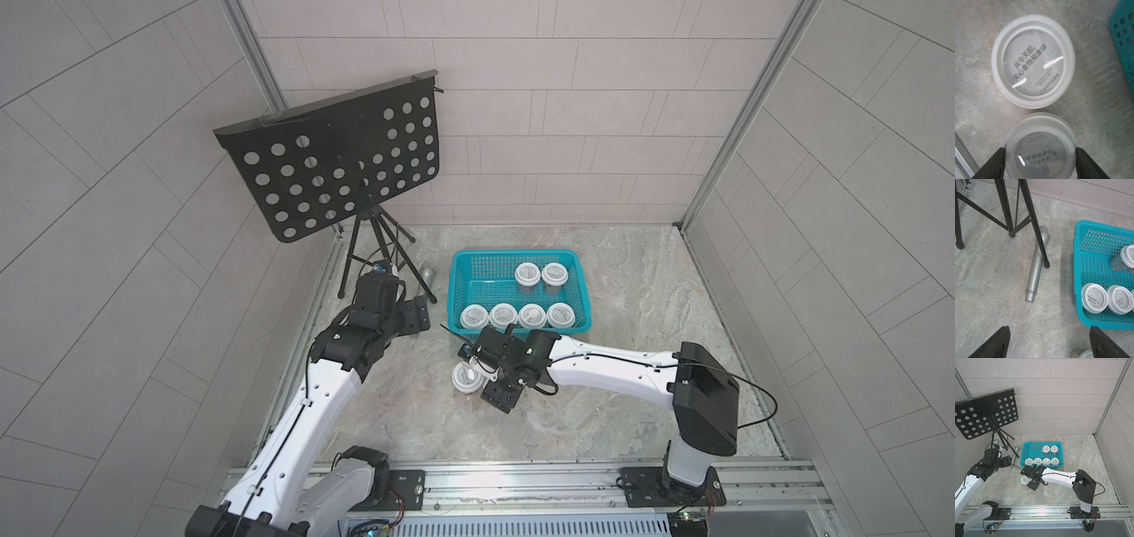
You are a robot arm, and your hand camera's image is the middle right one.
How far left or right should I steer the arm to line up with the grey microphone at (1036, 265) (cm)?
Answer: 4.2 left
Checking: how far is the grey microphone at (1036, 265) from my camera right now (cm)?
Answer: 29.7
